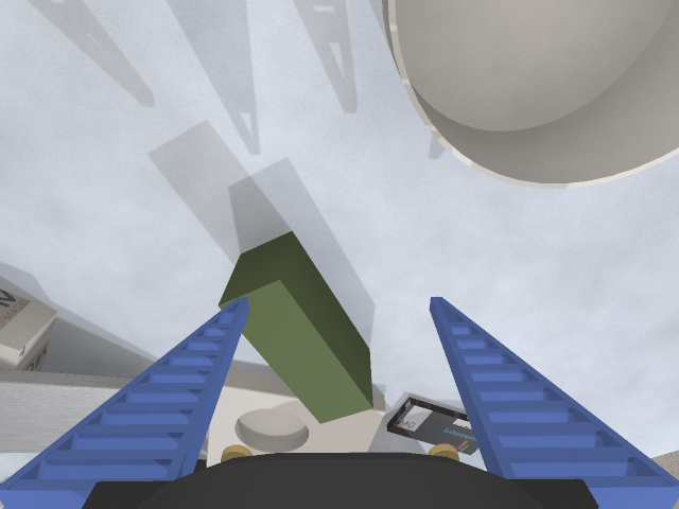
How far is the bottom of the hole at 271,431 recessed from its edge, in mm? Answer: Approx. 8 mm
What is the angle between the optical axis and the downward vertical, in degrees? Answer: Approx. 33°
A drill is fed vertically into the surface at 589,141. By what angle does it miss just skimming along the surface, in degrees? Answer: Approx. 2°
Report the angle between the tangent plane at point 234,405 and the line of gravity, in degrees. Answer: Approx. 90°
